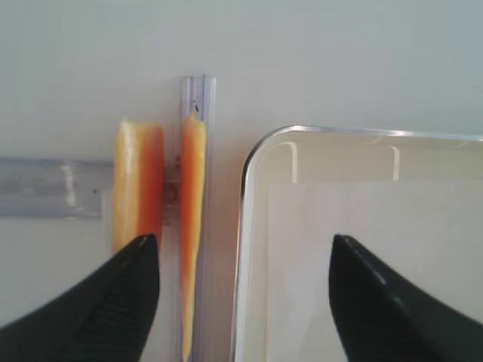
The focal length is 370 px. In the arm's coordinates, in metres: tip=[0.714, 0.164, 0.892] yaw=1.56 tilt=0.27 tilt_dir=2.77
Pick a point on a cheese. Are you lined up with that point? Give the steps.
Cheese: pixel (138, 181)
Going straight down, the gripper lands at: (226, 189)
Gap right in the image: about -0.035 m
Gap up in the image: about 0.022 m
Image right, in the arm's axes = (cos(yaw), sin(yaw)) = (cos(1.56), sin(1.56)) = (0.011, 1.000)
Image up, in the arm's axes = (-sin(yaw), cos(yaw)) = (-1.000, 0.011)
Move = gap right * image right + gap up * image up = -0.035 * (0.011, 1.000) + 0.022 * (-1.000, 0.011) = (-0.022, -0.035) m
Goal = tip + move = (0.714, 0.164) + (-0.022, -0.035) = (0.692, 0.129) m
Distance to move = sqrt((-0.022)^2 + (-0.035)^2) = 0.041 m
Lined up (within 0.02 m)? 0.041 >= 0.02, so no
